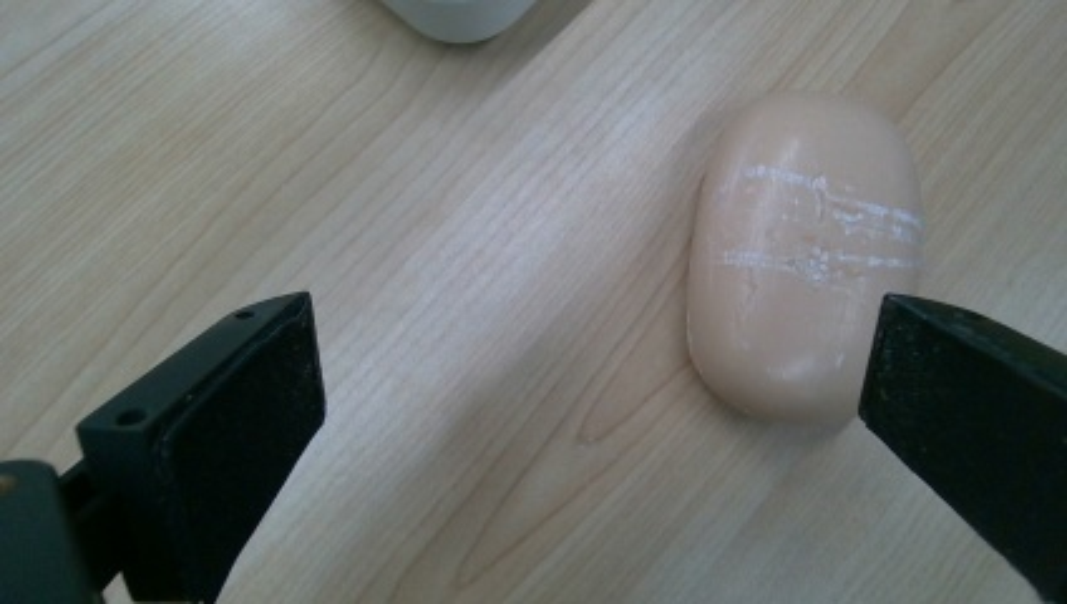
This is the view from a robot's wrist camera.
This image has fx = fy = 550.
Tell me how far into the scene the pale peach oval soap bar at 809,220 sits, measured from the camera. Approximately 0.135 metres
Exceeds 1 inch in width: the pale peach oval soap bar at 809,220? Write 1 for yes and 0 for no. 1
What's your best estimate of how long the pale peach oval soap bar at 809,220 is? Approximately 0.088 metres
